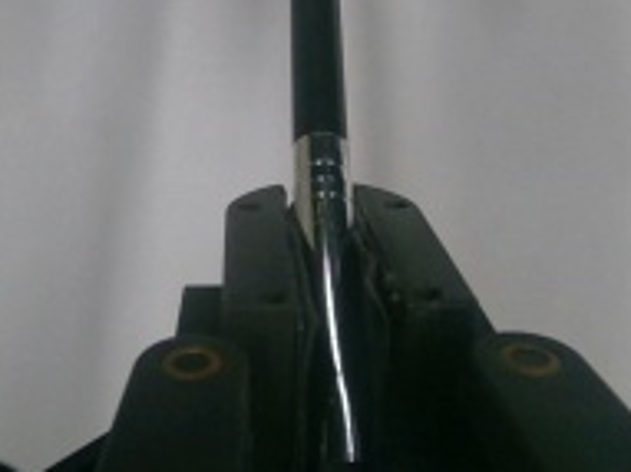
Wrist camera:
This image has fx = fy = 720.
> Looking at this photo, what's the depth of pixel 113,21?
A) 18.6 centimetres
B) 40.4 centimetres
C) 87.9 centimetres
A
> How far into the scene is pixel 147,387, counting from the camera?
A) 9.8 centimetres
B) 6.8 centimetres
B
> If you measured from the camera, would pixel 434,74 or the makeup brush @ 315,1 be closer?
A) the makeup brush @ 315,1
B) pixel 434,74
A
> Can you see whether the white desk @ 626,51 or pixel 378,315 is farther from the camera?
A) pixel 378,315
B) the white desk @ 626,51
B
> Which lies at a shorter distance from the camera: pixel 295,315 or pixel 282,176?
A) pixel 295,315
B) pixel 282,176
A
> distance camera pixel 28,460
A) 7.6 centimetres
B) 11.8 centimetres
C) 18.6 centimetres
C
